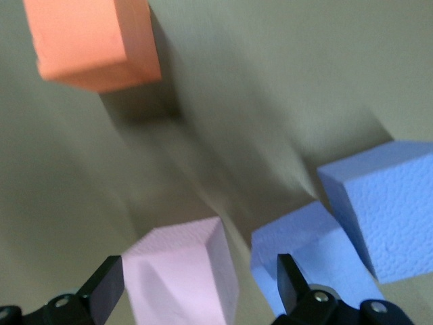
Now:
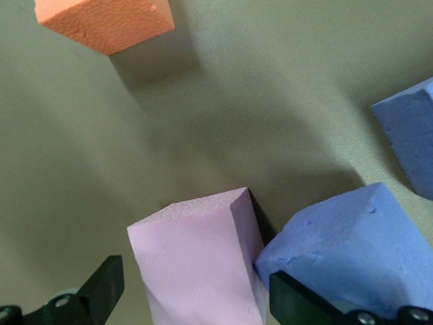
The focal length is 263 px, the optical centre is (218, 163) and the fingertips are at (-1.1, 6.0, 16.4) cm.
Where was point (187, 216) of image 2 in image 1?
[170, 250]
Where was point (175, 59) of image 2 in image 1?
[159, 106]
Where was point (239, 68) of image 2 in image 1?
[214, 122]
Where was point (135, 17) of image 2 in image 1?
[127, 73]
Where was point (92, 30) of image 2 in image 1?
[86, 78]
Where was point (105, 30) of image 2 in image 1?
[98, 78]
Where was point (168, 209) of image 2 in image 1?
[152, 238]
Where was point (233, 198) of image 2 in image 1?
[207, 231]
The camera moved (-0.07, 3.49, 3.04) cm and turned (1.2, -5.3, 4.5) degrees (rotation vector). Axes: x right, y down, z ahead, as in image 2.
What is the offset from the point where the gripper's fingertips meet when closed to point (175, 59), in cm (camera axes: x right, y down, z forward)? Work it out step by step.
Match in image 1: (159, 106)
Lens distortion: small
With the camera's turn undone = (159, 106) rotated by (-1.2, 5.3, -4.5) degrees = (180, 116)
Disparity in y = 116 − 59 = 57 px
Pixels from centre = 116 − 163 = -47 px
Depth = (focal length × move down − pixels from centre × move ahead) ÷ disparity = (263 × 3.49 − (-47) × 3.04) ÷ 57 = (917.87 − (-142.88)) ÷ 57 = 1060.75 ÷ 57 = 18.6 cm
Right of the camera = (x − centre x) × depth ÷ focal length = (175 − 218) × 18.6 ÷ 263 = -3.0 cm
Down from the camera = (y − centre y) × depth ÷ focal length = (59 − 163) × 18.6 ÷ 263 = -7.4 cm
From the fingertips = (right, down, depth) − fingertips = (-3.0, -7.4, 18.6) − (-1.1, 6.0, 16.4) = (-1.9, -13.4, 2.2) cm
Would the fingertips close on that exact spot? no
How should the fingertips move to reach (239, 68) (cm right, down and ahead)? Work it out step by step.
Match in image 1: (214, 122)
Lens distortion: small
With the camera's turn undone = (214, 122) rotated by (-1.2, 5.3, -4.5) degrees = (235, 127)
Disparity in y = 127 − 68 = 59 px
Pixels from centre = 127 − 163 = -36 px
Depth = (focal length × move down − pixels from centre × move ahead) ÷ disparity = (263 × 3.49 − (-36) × 3.04) ÷ 59 = (917.87 − (-109.44)) ÷ 59 = 1027.31 ÷ 59 = 17.4 cm
Right of the camera = (x − centre x) × depth ÷ focal length = (239 − 218) × 17.4 ÷ 263 = 1.4 cm
Down from the camera = (y − centre y) × depth ÷ focal length = (68 − 163) × 17.4 ÷ 263 = -6.3 cm
From the fingertips = (right, down, depth) − fingertips = (1.4, -6.3, 17.4) − (-1.1, 6.0, 16.4) = (2.5, -12.3, 1.0) cm
Would the fingertips close on that exact spot? no
